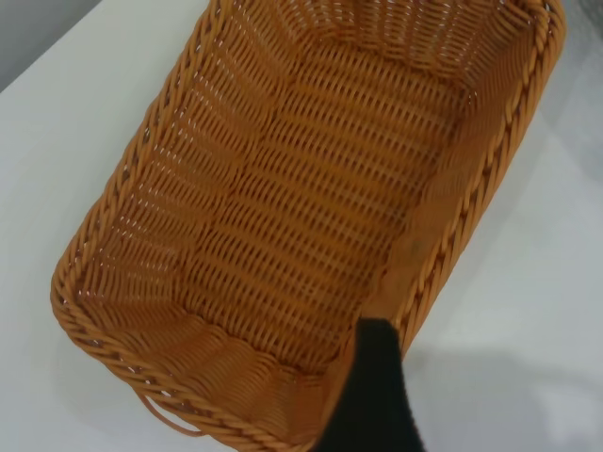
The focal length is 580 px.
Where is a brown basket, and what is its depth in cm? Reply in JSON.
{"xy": [311, 169], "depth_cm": 41.0}
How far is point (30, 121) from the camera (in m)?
0.485
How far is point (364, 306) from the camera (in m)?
0.373
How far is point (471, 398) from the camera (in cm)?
37.0
